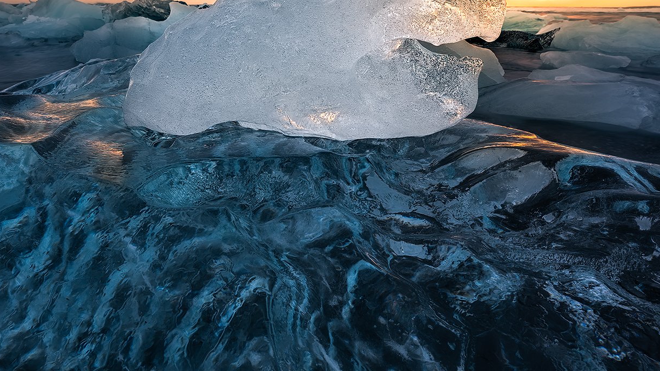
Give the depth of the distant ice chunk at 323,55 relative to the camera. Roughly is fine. Roughly 92 centimetres
